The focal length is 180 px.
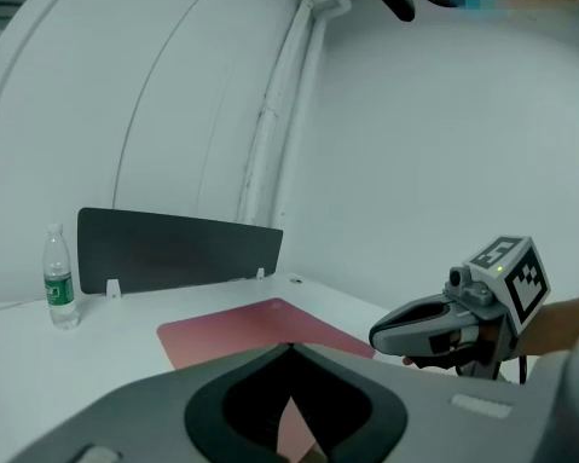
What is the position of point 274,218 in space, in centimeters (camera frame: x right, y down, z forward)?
(-7.5, -7.0, 94.8)

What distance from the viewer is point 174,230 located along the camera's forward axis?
0.511m

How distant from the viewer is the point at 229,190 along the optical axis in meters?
0.790

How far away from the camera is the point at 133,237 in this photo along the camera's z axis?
0.417 metres

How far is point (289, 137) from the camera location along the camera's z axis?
972mm

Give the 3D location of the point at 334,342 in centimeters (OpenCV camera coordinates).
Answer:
(12.5, 30.1, 43.3)

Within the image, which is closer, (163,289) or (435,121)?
(163,289)

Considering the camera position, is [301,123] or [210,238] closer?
[210,238]

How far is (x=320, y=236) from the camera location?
1.027m

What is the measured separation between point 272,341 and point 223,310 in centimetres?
19.1

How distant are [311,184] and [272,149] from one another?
30.7 cm

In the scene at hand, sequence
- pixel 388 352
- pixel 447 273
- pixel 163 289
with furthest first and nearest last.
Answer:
pixel 447 273, pixel 163 289, pixel 388 352

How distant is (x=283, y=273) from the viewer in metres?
1.025

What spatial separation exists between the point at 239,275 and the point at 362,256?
0.600 metres

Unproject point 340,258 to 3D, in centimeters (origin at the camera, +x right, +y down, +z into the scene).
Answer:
(27.2, 13.8, 94.7)

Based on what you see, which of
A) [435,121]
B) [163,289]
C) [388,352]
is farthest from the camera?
[435,121]

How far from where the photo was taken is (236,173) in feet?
2.634

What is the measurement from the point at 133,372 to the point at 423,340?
421 millimetres

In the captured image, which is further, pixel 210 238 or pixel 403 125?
pixel 403 125

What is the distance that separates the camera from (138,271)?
437 millimetres

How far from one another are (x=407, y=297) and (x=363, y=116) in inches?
39.17

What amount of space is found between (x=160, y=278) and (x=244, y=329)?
32.5 centimetres

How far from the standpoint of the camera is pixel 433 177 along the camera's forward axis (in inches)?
28.49
